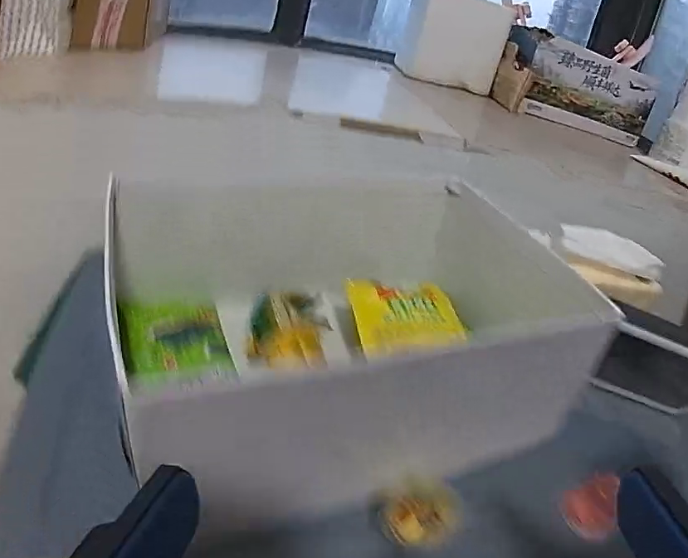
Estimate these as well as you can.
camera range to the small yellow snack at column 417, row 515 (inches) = 10
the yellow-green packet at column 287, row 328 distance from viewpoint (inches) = 14
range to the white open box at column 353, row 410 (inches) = 9
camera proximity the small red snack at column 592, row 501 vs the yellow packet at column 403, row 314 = small red snack
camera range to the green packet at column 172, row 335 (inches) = 14
